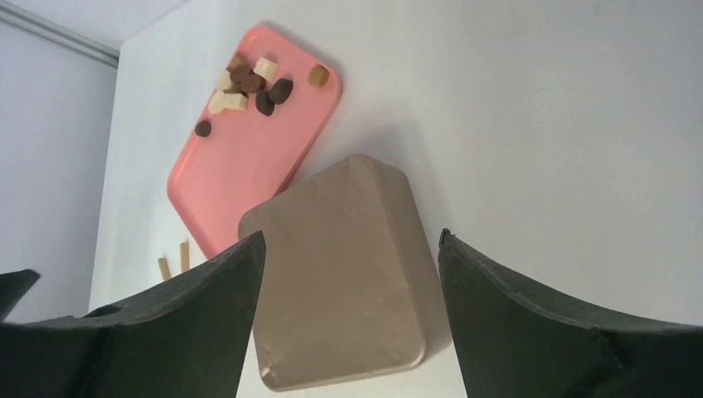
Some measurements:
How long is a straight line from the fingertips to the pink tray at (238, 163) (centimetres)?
approx. 39.2 cm
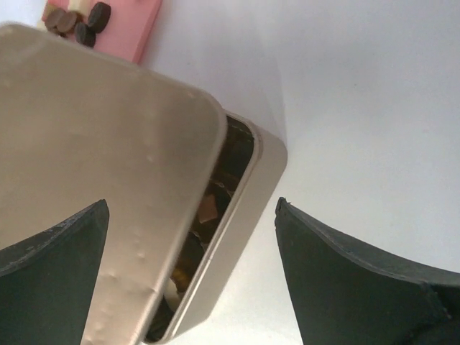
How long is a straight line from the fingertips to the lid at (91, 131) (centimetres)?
approx. 9.4 cm
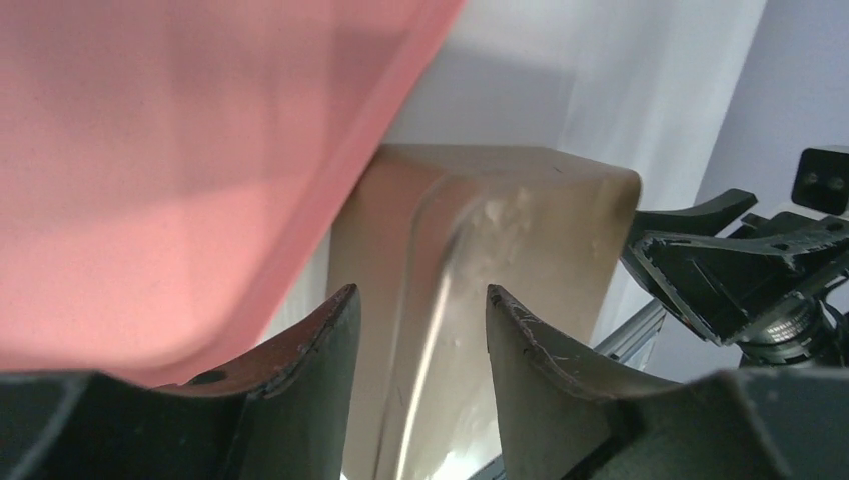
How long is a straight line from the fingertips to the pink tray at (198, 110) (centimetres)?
approx. 9.6 cm
